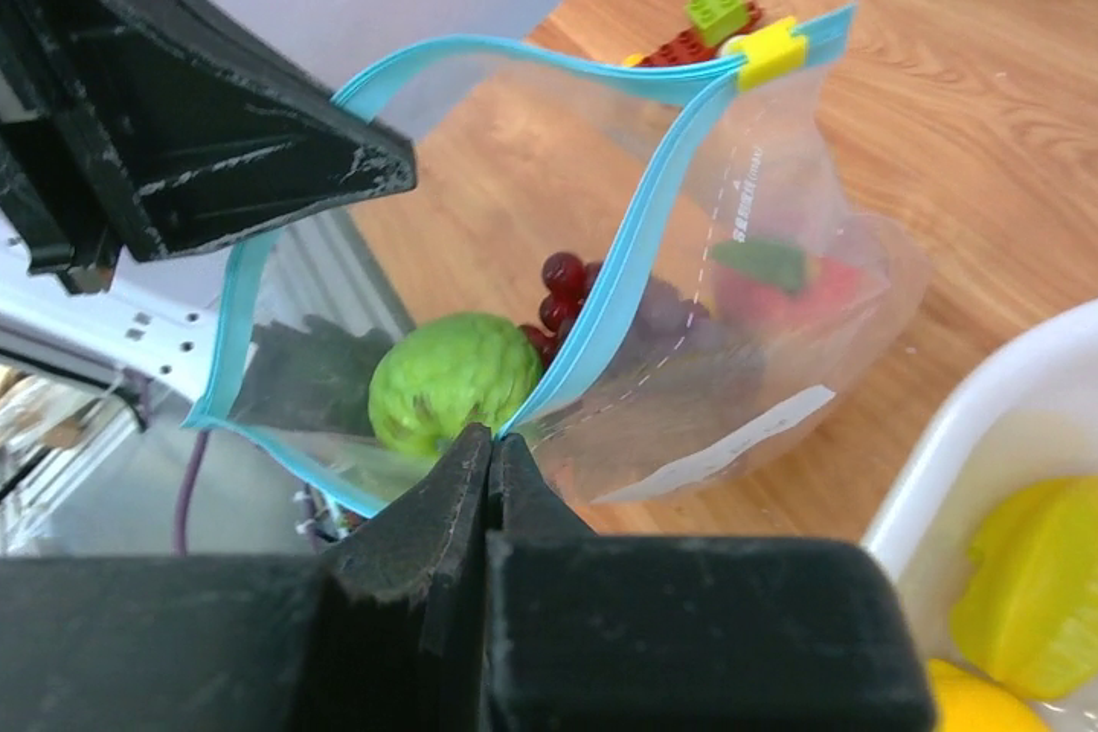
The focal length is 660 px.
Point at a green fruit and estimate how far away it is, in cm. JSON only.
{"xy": [456, 377], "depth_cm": 24.2}
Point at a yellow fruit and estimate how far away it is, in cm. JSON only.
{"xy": [1045, 618], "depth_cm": 24.9}
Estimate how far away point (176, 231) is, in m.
0.188
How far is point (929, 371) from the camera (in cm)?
34.9
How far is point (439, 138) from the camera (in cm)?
62.5
